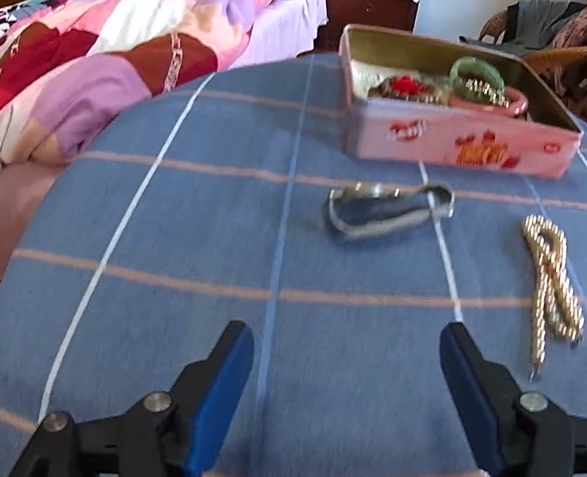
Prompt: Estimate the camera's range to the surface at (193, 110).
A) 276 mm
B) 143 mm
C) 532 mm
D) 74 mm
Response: A

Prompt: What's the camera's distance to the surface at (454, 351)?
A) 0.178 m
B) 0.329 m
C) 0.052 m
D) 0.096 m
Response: D

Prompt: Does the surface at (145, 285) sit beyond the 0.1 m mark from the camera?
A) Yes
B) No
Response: A

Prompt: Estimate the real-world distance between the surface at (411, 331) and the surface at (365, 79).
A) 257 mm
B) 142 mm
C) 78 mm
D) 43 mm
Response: A

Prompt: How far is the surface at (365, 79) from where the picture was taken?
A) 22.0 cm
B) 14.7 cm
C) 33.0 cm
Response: C

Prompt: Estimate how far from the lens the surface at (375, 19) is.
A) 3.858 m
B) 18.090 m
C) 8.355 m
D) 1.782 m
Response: D

